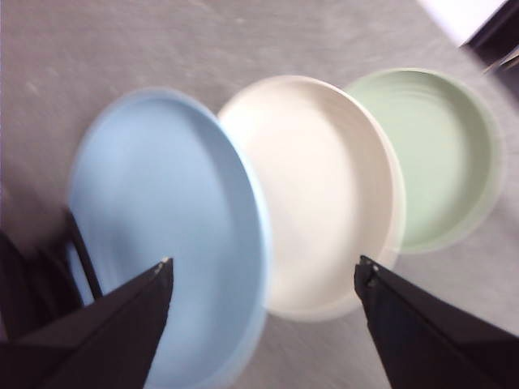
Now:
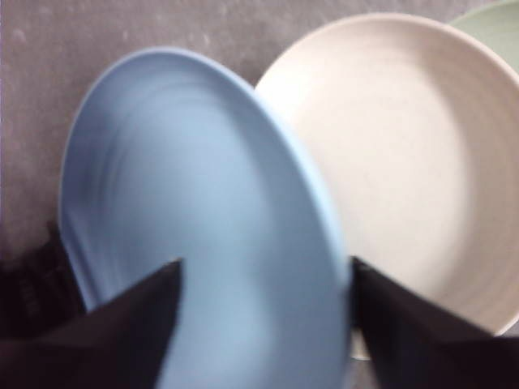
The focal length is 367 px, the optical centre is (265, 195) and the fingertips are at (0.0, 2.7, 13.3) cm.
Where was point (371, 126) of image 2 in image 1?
[294, 150]
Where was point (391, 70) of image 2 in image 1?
[304, 113]
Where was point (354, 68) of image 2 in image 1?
[281, 112]
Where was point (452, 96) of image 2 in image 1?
[342, 130]
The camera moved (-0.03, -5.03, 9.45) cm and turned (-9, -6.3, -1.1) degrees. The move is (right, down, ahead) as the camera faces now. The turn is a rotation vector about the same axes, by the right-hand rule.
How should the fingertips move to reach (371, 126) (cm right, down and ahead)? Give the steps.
Match in image 1: (294, 150)
Lens distortion: small
Without the rotation = (294, 150) rotated by (9, 6.3, 1.1) degrees = (338, 90)
Parallax in y = 90 - 126 = -36 px
Pixels from centre = 90 - 195 = -105 px
Depth = (focal length * move down - pixels from centre * move ahead) / parallax = (367 * (-5.03) - (-105) * 9.45) / (-36) = (-1846.01 - (-992.25)) / (-36) = -853.76 / (-36) = 23.7 cm
Right of the camera = (x - centre x) * depth / focal length = (371 - 265) * 23.7 / 367 = 6.8 cm
Down from the camera = (y - centre y) * depth / focal length = (126 - 195) * 23.7 / 367 = -4.5 cm
Offset = (right, down, depth) - fingertips = (6.8, -4.5, 23.7) - (0.0, 2.7, 13.3) = (6.8, -7.2, 10.4) cm
Would the fingertips close on that exact spot? no
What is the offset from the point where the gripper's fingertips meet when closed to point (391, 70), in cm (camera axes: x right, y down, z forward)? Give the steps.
Match in image 1: (304, 113)
Lens distortion: small
Without the rotation = (304, 113) rotated by (9, 6.3, 1.1) degrees = (351, 49)
Parallax in x = 351 - 391 = -40 px
Pixels from centre = 351 - 265 = 86 px
Depth = (focal length * move right - pixels from centre * move ahead) / parallax = (367 * (-0.03) - 86 * 9.45) / (-40) = (-11.01 - 812.7) / (-40) = -823.71 / (-40) = 20.6 cm
Right of the camera = (x - centre x) * depth / focal length = (391 - 265) * 20.6 / 367 = 7.1 cm
Down from the camera = (y - centre y) * depth / focal length = (70 - 195) * 20.6 / 367 = -7.0 cm
Offset = (right, down, depth) - fingertips = (7.1, -7.0, 20.6) - (0.0, 2.7, 13.3) = (7.1, -9.7, 7.3) cm
Would the fingertips close on that exact spot? no
